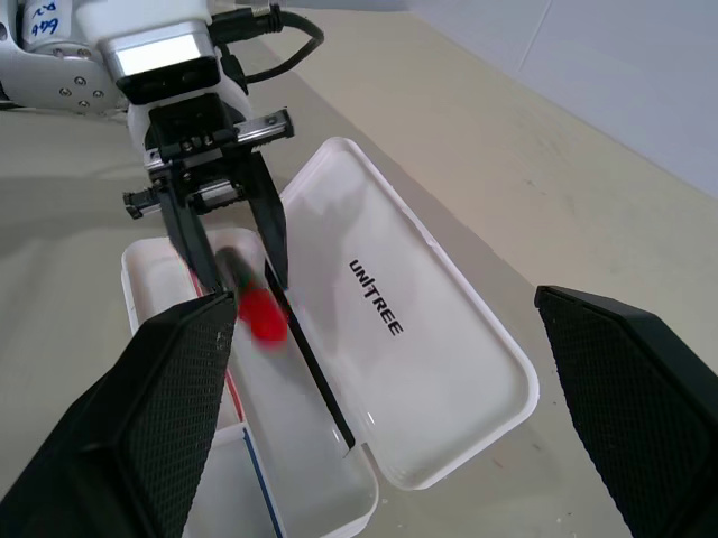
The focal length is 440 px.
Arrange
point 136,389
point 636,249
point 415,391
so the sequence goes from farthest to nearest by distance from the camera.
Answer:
point 636,249, point 415,391, point 136,389

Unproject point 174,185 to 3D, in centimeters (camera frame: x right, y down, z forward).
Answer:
(-8.6, -4.0, 21.2)

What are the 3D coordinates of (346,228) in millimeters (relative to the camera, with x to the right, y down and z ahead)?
(-4, -25, 276)

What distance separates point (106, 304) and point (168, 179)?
0.106m

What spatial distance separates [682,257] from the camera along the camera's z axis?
0.457 metres

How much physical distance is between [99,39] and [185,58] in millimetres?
28

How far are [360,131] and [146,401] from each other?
47.0cm

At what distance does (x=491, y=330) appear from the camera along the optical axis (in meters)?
0.213

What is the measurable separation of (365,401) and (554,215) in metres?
0.328

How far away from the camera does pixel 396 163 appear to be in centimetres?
46.9

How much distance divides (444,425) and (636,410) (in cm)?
16.3

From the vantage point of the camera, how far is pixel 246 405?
9.50 inches

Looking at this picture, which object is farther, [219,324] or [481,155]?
[481,155]

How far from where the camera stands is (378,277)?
10.13 inches

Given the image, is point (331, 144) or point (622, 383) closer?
point (622, 383)

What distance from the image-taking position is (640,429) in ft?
0.220

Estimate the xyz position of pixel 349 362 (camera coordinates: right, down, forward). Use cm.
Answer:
(-0.2, 5.5, 25.9)

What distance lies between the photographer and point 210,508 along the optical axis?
200 millimetres

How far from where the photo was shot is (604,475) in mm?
76

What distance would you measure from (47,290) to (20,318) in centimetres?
2.2

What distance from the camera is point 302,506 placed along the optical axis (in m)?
0.209

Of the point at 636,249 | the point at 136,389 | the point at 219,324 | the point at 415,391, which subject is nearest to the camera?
the point at 136,389

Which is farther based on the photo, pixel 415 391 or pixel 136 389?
pixel 415 391
